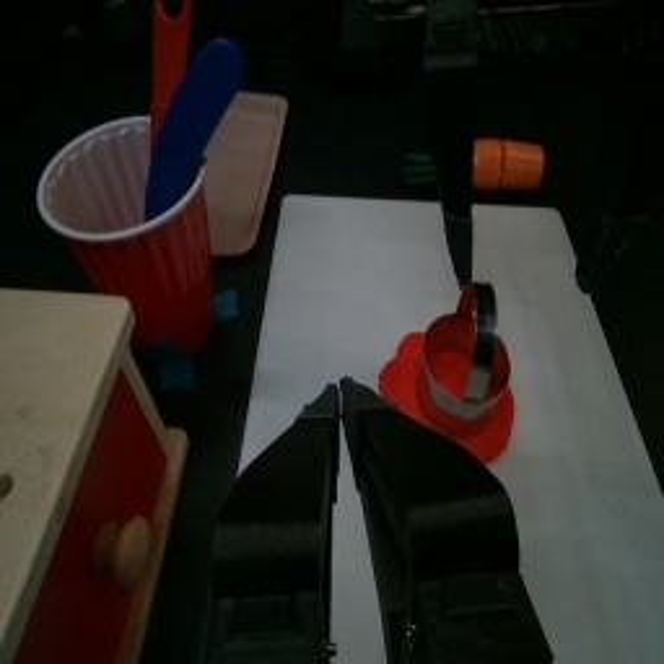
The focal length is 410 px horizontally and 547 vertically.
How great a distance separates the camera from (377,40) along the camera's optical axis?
0.51m

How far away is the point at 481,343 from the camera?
0.22 m

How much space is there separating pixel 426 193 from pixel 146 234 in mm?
278

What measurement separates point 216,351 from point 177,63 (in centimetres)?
15.1

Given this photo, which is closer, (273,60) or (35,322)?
(35,322)

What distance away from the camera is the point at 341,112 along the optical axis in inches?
19.08

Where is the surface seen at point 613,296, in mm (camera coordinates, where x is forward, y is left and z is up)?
(340, -237, 26)

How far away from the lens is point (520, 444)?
274 mm

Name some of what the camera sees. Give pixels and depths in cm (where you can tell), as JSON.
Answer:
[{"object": "small orange toy", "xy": [507, 162], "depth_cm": 39.0}, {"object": "cutter", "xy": [462, 364]}]

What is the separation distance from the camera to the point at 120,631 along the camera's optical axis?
21.0cm

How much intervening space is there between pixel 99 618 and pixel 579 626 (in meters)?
0.25

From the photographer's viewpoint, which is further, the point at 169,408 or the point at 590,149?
the point at 590,149

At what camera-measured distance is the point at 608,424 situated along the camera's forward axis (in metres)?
0.28

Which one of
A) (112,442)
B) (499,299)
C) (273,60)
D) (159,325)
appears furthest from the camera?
(273,60)

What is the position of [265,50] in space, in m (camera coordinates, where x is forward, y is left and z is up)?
(0.534, 0.091, 0.286)

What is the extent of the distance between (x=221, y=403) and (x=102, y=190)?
0.14m

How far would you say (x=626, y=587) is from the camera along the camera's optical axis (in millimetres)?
231

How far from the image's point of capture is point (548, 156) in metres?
0.44
